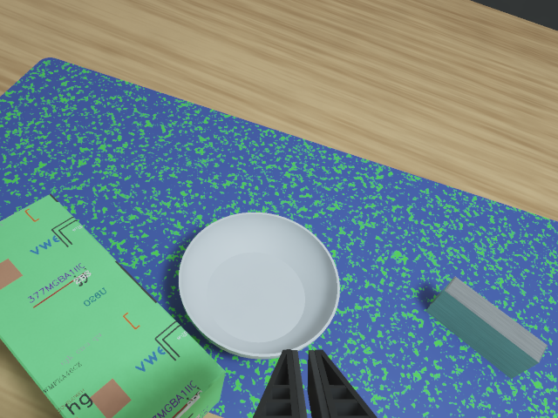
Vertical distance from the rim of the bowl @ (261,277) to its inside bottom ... 2 centimeters
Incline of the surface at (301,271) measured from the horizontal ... 35°
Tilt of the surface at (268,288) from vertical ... 90°
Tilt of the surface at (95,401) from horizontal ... 0°
